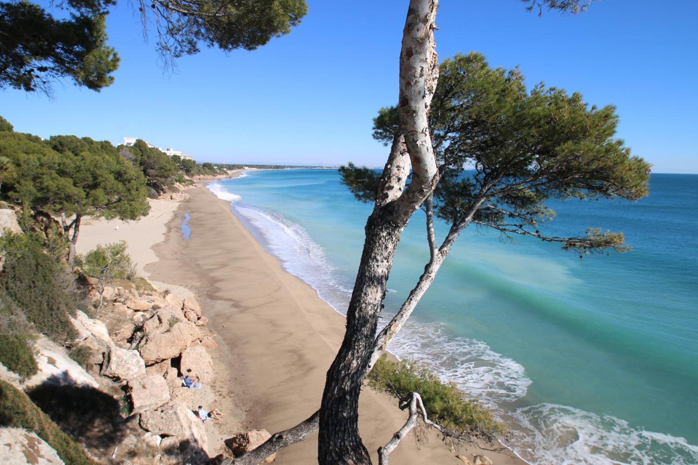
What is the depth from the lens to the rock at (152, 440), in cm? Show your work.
Edges: (141, 436), (160, 443)
Actual span across the line of sight: about 25.3 cm
Apparent span = sqrt((160 - 141)^2 + (443 - 436)^2) = 20 px
Focal length: about 370 px
Depth = focal length * actual span / apparent span = 370 * 25.3 / 20 = 468.1 cm
